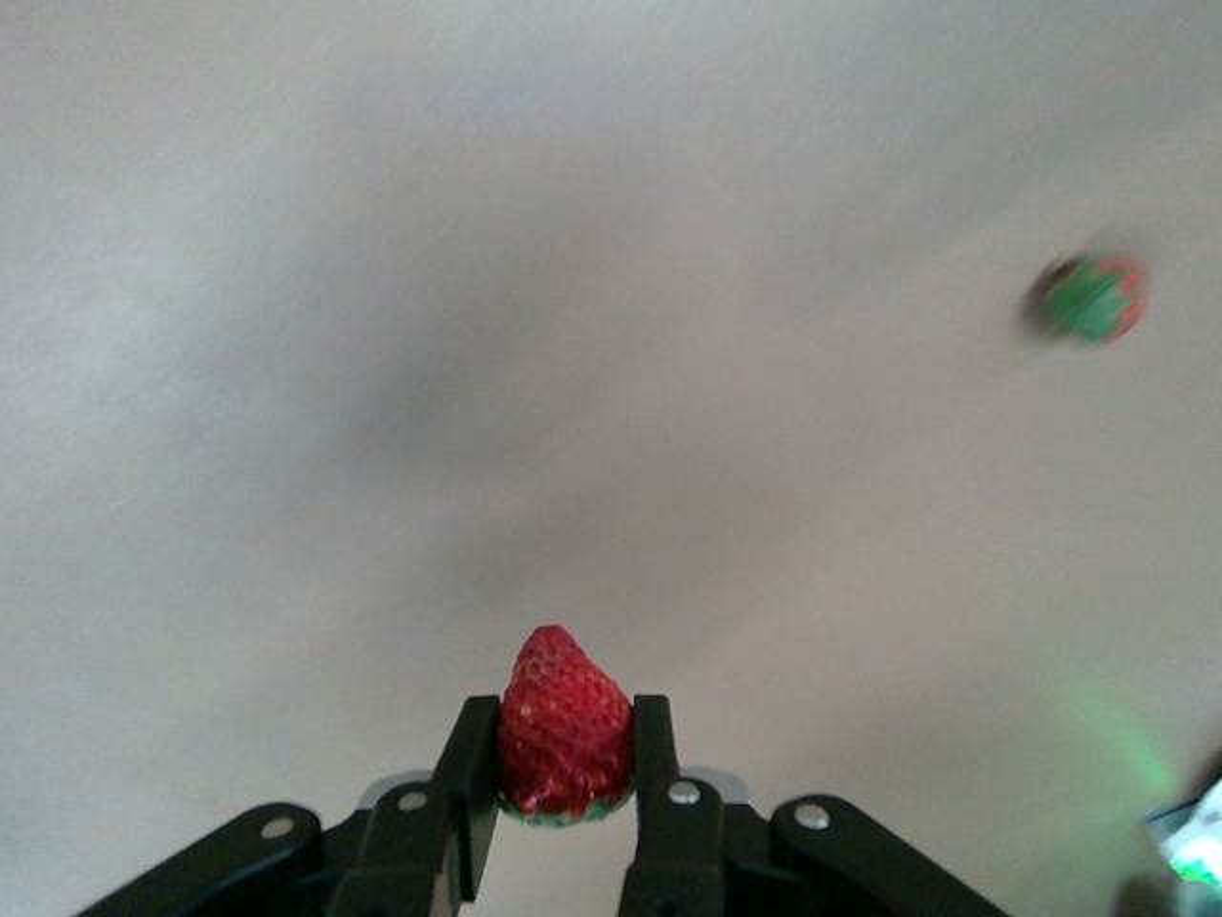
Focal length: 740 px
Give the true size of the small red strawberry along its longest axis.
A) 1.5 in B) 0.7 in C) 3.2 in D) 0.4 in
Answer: A) 1.5 in
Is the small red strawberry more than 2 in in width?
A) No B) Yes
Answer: A) No
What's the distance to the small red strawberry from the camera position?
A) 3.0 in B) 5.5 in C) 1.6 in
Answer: B) 5.5 in
